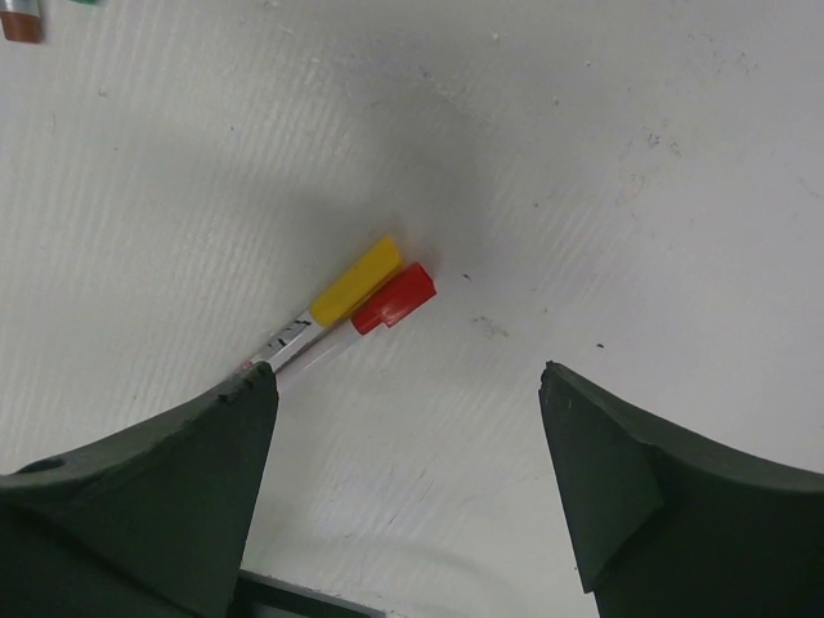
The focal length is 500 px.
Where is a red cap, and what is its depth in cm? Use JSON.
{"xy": [410, 289], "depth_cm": 18.5}
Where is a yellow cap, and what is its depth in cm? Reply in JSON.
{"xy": [381, 263], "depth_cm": 18.5}
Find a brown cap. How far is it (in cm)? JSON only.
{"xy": [27, 32], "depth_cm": 15.4}
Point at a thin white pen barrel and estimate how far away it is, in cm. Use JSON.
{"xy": [344, 335], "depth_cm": 20.1}
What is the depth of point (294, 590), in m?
0.263
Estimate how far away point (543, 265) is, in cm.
19.8
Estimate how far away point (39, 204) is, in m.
0.177
